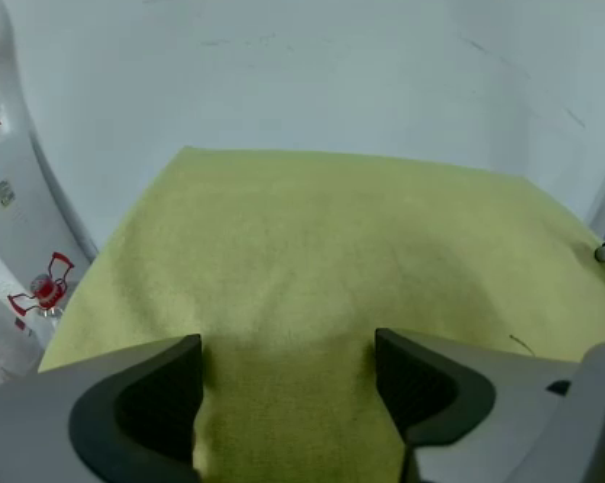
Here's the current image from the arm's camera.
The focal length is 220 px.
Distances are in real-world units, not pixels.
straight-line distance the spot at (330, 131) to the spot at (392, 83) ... 20 cm.
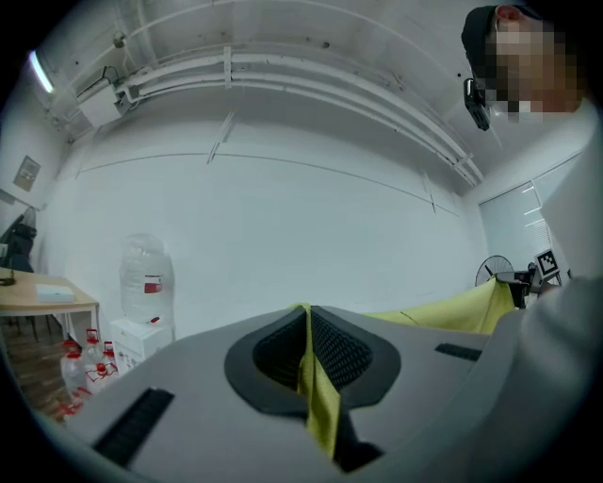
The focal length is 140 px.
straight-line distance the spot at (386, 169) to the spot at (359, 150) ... 39 cm.
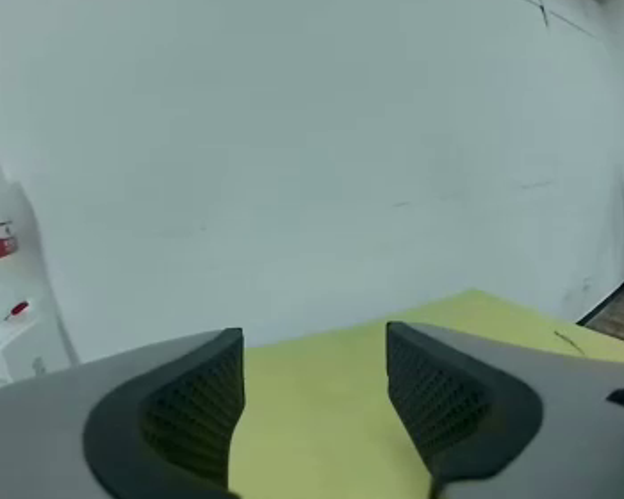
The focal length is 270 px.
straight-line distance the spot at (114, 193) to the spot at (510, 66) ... 174 cm.
